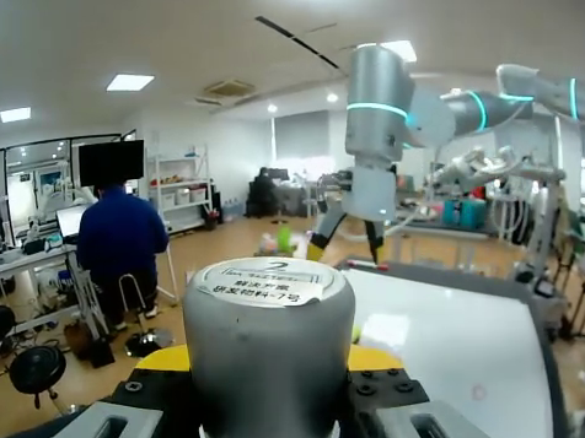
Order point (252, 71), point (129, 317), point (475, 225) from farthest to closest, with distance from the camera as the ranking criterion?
point (252, 71)
point (129, 317)
point (475, 225)

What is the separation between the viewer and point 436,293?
606 millimetres

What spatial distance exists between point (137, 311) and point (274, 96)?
4.286 meters

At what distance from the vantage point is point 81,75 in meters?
2.103

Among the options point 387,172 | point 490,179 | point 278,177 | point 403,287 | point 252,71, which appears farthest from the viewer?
point 278,177

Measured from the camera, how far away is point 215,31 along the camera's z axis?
209.4 cm

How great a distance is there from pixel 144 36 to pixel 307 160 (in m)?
4.290

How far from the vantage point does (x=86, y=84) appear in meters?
2.385

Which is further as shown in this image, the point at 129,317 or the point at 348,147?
the point at 129,317

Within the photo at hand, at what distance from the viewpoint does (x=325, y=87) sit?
4.049m

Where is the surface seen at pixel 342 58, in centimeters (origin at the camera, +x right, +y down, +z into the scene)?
(69.7, -216.5, 297.4)

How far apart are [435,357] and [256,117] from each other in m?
6.075

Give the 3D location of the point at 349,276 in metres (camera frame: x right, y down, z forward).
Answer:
(0.174, 0.172, 0.760)

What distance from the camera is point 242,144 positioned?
5.676 metres

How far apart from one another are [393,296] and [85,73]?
3.796 m

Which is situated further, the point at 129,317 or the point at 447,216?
the point at 129,317

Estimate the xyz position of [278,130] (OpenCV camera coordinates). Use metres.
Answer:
(-0.308, -2.071, 5.841)

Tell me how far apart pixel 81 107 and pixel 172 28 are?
2721 mm

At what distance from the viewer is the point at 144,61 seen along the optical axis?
2.398 metres

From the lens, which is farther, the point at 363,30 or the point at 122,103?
the point at 122,103

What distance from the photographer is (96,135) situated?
4.196m

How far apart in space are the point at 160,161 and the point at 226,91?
1791mm

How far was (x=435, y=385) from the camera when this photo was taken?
0.304 metres
